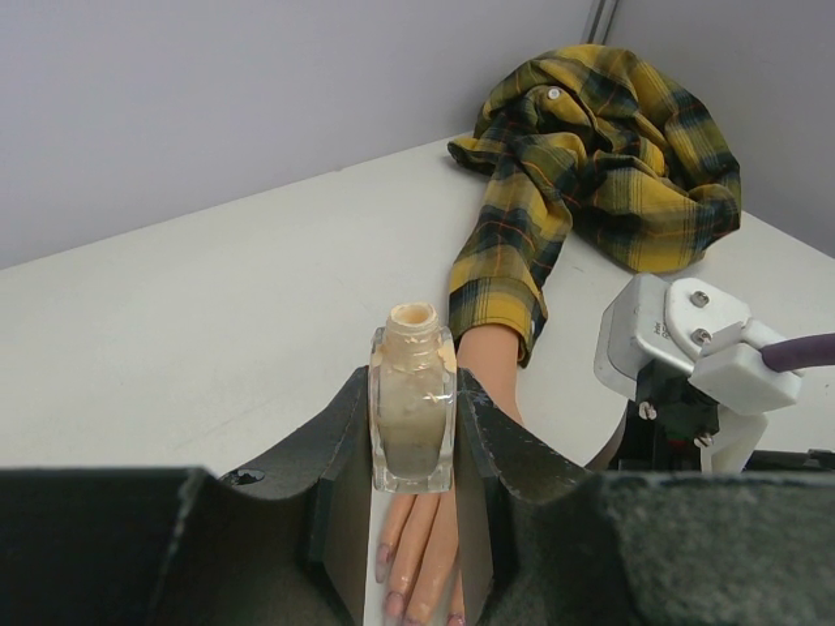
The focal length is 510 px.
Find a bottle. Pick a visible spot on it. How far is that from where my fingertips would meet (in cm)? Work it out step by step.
Where the fingertips would meet: at (414, 380), depth: about 14.9 cm
Bottle: at (412, 368), depth: about 11.6 cm
Ahead = object depth - fingertip depth = 11.6 - 14.9 = -3.3 cm
Right of the fingertips: about 0.0 cm
Down from the fingertips: about -0.6 cm
Distance = sqrt(ahead^2 + right^2 + down^2) = sqrt((-3.3)^2 + 0.0^2 + (-0.6)^2) = 3.4 cm
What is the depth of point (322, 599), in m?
0.068
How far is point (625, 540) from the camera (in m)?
0.033
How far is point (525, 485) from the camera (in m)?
0.071
